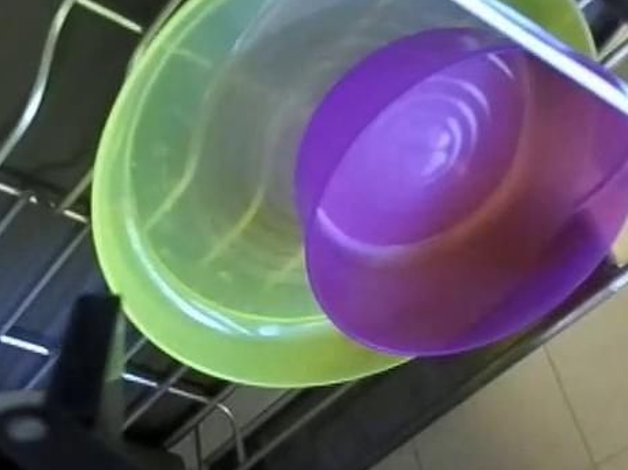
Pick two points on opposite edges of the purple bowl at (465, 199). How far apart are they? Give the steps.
Actual span: about 11.5 cm
Opposite edges: (311, 118), (580, 282)
Apparent span = sqrt((580 - 311)^2 + (282 - 118)^2) = 315 px
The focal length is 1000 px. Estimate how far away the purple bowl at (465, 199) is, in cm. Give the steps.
Depth = focal length * actual span / apparent span = 1000 * 11.5 / 315 = 36.5 cm
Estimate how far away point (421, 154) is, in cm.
36.6
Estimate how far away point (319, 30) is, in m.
0.341
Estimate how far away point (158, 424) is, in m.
0.516
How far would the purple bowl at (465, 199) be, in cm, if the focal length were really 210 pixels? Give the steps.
Depth = focal length * actual span / apparent span = 210 * 11.5 / 315 = 7.7 cm
